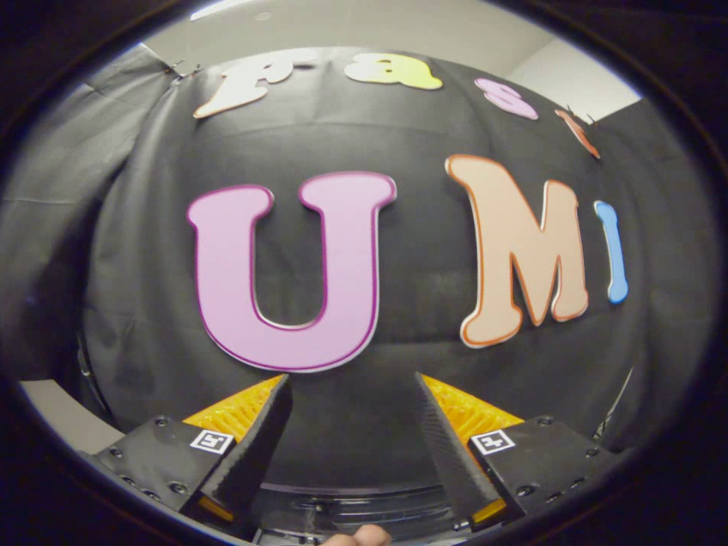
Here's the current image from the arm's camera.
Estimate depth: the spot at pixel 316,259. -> 32.6 cm
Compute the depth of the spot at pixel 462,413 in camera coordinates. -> 8.9 cm
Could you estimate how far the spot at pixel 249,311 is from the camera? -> 31.5 cm
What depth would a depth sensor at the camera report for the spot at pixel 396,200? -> 33.4 cm
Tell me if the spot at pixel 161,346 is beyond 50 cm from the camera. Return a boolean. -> False
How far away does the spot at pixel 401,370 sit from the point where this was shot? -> 30.7 cm
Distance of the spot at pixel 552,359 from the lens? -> 32.2 cm
